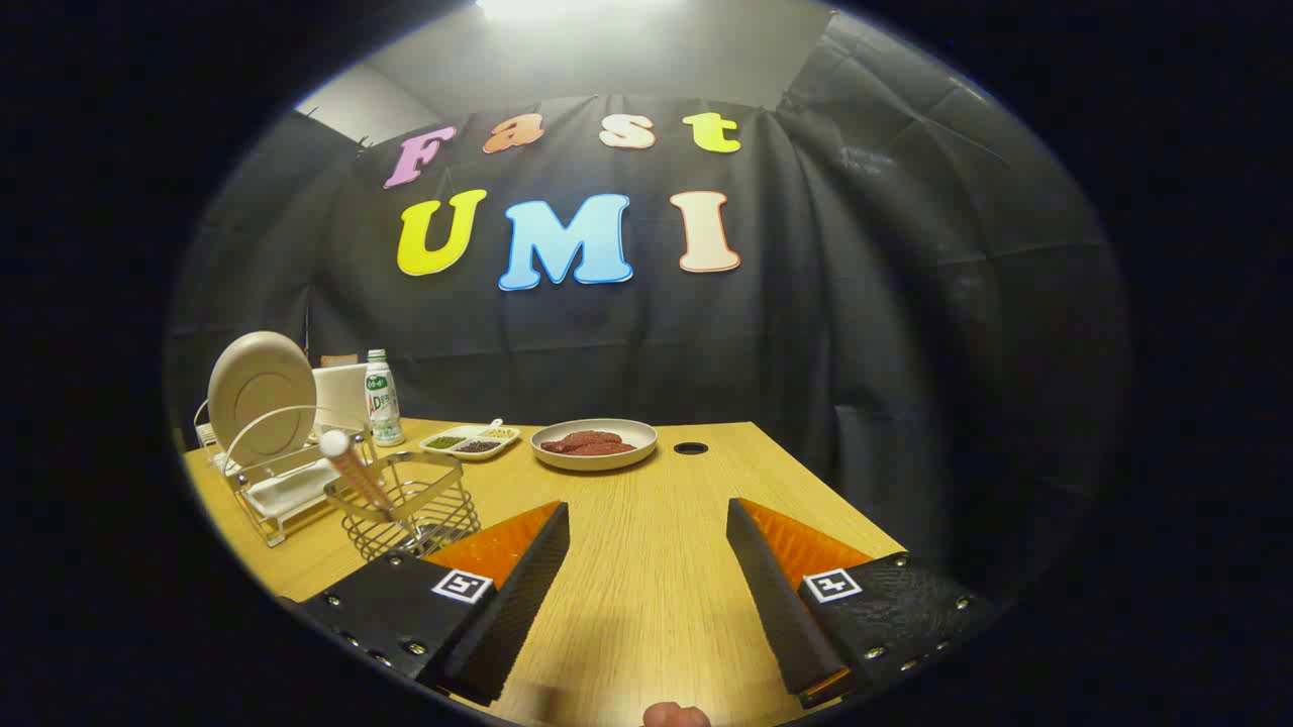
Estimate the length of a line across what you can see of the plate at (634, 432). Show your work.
True span ≈ 19.1 cm
Opposite edges: (533, 449), (656, 440)
Span in pixels = √((656 − 533)² + (449 − 440)²) = 123 px
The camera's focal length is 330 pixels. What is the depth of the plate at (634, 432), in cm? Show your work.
Depth = focal length × true span ÷ span in pixels = 330 × 19.1 ÷ 123 = 51.2 cm
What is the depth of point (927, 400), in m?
0.57
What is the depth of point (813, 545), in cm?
9.4
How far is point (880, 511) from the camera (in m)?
0.60
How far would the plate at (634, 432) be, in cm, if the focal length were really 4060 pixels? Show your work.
Depth = focal length × true span ÷ span in pixels = 4060 × 19.1 ÷ 123 = 630.5 cm
